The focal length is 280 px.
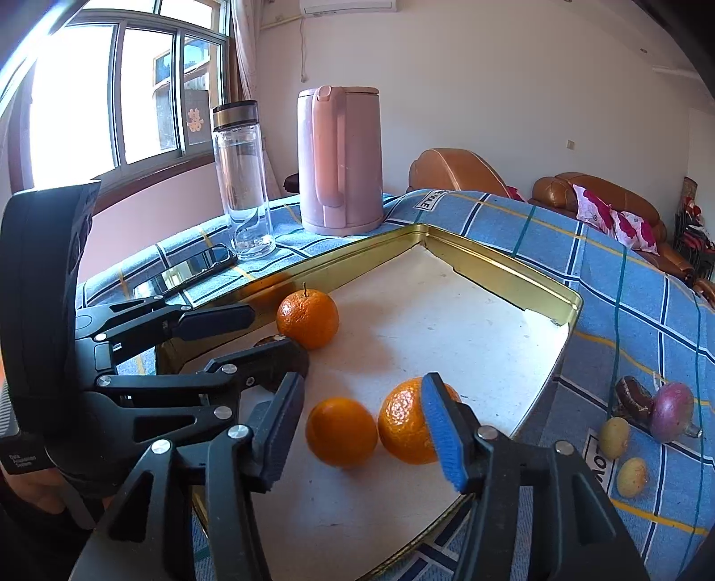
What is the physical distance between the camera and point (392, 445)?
120mm

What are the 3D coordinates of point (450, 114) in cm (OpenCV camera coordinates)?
(75.5, -163.4, 180.4)

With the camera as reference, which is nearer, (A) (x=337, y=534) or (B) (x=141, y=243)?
(A) (x=337, y=534)

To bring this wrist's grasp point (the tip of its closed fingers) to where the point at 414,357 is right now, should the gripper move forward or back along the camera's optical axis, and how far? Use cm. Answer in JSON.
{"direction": "forward", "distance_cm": 6.6}

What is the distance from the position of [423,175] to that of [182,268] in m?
1.507

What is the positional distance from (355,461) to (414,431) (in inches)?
1.25

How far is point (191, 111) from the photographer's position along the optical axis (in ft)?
4.079

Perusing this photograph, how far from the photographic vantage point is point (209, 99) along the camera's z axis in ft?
4.583

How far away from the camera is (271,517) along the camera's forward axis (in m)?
0.103

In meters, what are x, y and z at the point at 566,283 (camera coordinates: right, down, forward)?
(0.241, -0.029, 0.254)

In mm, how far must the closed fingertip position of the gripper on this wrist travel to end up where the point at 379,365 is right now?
63

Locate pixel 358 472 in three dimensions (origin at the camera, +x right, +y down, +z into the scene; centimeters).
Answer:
(-0.1, 8.7, 12.7)

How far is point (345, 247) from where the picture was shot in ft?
0.798

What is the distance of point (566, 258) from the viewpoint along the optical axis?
270 mm

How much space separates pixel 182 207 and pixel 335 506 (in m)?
1.609

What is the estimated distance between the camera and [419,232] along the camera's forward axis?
292 millimetres

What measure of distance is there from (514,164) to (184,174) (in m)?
2.571

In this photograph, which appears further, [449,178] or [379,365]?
[449,178]

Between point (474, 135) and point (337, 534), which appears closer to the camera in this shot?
point (337, 534)

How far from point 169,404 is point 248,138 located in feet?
1.036

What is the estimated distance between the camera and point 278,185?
224.1 centimetres

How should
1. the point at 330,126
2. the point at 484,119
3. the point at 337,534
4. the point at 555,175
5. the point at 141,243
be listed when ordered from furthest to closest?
the point at 555,175 → the point at 484,119 → the point at 141,243 → the point at 330,126 → the point at 337,534

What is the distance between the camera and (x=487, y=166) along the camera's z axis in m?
1.115

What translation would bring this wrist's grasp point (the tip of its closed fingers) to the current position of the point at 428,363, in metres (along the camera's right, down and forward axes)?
(0.048, 0.003, 0.061)

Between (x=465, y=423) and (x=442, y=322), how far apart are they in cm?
15.5

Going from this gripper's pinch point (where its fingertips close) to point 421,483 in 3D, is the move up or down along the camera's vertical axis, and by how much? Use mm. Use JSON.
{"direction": "down", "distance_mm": 55}

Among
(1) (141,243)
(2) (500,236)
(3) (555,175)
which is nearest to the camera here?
(2) (500,236)
